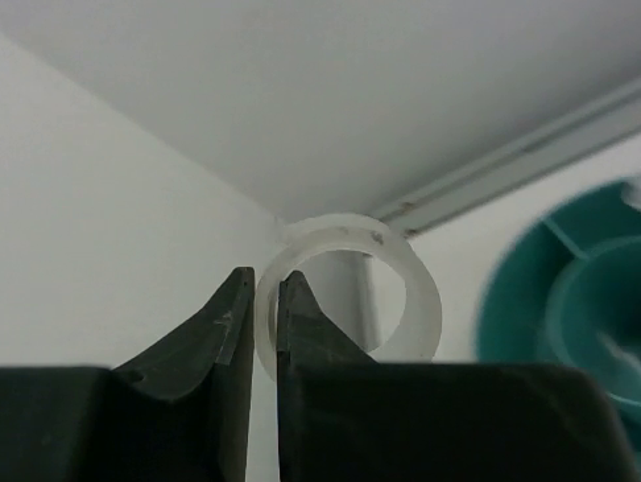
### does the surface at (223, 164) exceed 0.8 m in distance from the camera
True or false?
False

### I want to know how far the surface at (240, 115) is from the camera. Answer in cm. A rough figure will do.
41

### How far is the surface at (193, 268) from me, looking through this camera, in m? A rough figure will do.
0.40

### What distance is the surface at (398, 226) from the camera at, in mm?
460

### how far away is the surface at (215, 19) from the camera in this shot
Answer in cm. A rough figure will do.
34

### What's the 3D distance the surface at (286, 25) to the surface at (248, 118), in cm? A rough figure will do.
9

